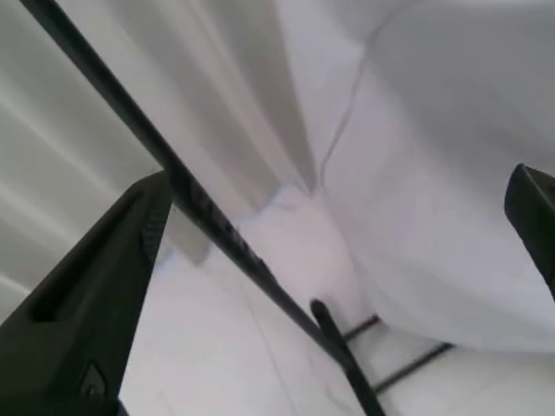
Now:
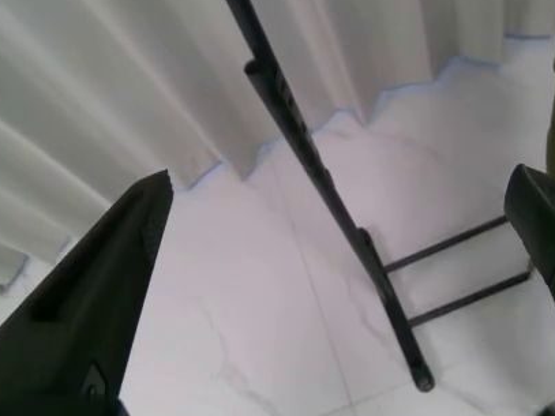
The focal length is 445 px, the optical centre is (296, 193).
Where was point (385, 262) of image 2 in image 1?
[343, 331]
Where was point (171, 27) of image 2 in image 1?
[106, 131]
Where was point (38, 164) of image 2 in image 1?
out of view
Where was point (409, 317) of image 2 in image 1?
[372, 383]
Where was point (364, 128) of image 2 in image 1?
[310, 200]
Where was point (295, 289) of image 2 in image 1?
[257, 372]
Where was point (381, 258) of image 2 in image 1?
[338, 327]
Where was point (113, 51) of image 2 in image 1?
[50, 159]
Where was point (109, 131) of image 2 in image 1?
[53, 236]
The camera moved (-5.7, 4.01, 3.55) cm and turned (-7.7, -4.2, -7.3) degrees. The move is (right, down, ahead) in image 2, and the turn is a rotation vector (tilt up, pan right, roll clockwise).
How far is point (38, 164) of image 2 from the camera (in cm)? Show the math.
In image 1: out of view, so can't triangulate
Depth ≈ 115.2 cm
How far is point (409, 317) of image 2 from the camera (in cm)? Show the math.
In image 1: (372, 383)
Lens distortion: small
With the camera's turn undone = (372, 383) rotated by (7.7, 4.2, 7.3) degrees = (381, 328)
Disparity in x = 381 − 409 = -28 px
Pixels from centre = 381 − 296 = 85 px
Depth = (focal length × move right − pixels from centre × move ahead) / disparity = (445 × (-5.7) − 85 × 3.55) / (-28) = (-2536.5 − 301.75) / (-28) = -2838.25 / (-28) = 101.4 cm
